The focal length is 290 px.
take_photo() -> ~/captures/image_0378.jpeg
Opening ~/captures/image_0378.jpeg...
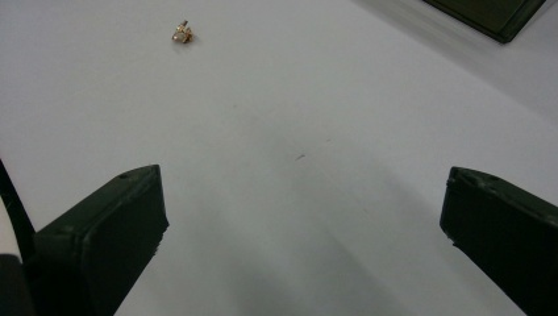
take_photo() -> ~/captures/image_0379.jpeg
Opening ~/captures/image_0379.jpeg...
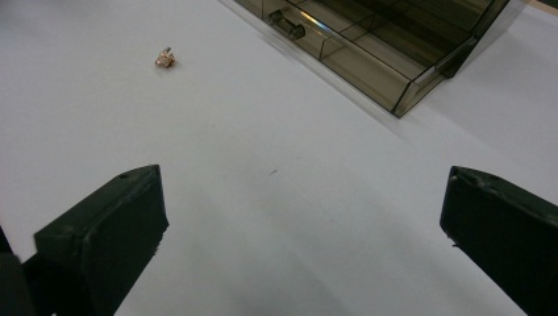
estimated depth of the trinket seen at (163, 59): 0.206 metres
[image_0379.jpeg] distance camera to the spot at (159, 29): 0.236 metres
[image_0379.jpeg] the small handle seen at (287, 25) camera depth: 0.226 metres
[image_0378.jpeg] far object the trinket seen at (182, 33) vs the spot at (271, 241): the trinket seen at (182, 33)
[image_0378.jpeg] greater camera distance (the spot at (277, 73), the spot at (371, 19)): the spot at (371, 19)
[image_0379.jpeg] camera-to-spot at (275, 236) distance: 0.144 metres
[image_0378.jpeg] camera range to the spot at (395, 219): 0.136 metres
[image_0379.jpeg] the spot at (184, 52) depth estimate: 0.221 metres
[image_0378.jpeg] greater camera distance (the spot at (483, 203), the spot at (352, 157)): the spot at (352, 157)
